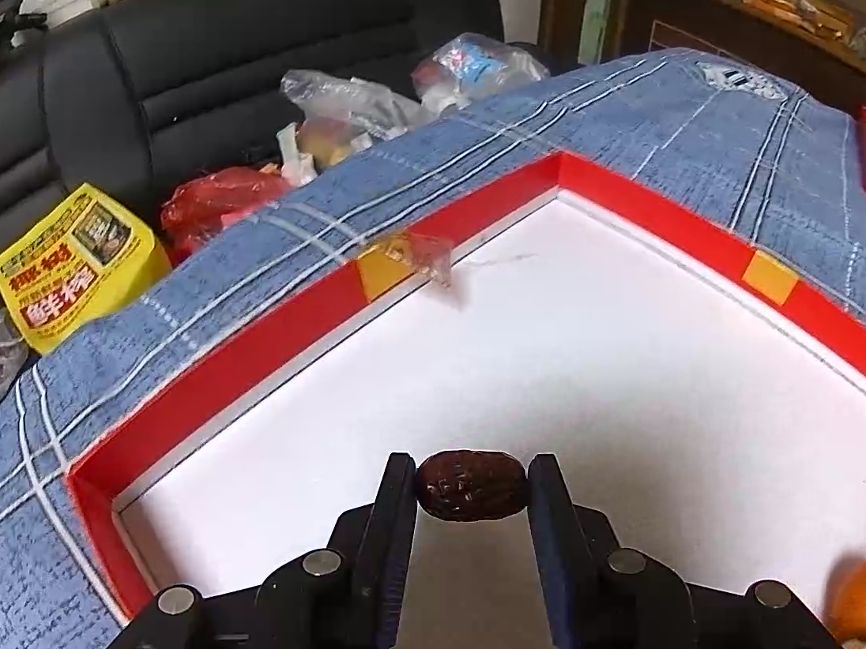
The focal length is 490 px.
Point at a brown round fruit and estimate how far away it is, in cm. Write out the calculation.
Pixel: (457, 482)
Edge pixels: (471, 451), (471, 520)
Size in the image = 520 - 451 = 69 px
Real size ~ 1.6 cm
Distance from the camera = focal length * real size / size in the image = 490 * 1.6 / 69 = 11.4 cm
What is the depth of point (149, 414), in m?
0.124
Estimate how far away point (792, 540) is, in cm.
13.1
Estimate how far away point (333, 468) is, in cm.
14.5
